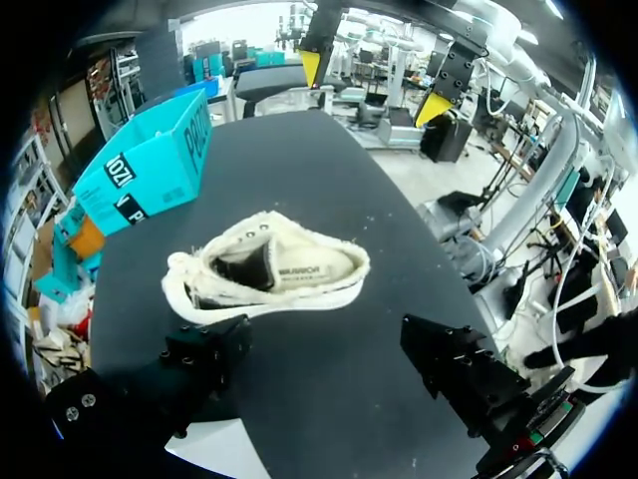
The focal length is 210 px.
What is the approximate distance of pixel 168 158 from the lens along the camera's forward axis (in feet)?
0.866

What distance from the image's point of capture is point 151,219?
0.326 m

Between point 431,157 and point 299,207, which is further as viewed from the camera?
point 431,157

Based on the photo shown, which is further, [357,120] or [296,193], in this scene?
[357,120]

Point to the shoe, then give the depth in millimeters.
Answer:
(269, 274), 196 millimeters

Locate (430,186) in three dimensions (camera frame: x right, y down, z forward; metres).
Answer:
(0.930, -0.531, 1.661)

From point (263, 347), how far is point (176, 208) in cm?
32.4

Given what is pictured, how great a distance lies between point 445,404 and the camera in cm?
18.4

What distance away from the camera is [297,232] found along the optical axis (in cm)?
23.3

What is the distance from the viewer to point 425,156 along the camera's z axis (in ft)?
6.487

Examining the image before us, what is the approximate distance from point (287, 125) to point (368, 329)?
59.3 cm

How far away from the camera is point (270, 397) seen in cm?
19.1

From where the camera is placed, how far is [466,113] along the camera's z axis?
3.044 meters

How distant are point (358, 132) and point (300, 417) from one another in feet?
7.427

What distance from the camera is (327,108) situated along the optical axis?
1207 mm

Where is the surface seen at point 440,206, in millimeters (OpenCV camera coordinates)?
(632, -219, 1029)

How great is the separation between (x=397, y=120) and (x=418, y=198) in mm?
810

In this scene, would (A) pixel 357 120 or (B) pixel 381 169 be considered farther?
(A) pixel 357 120
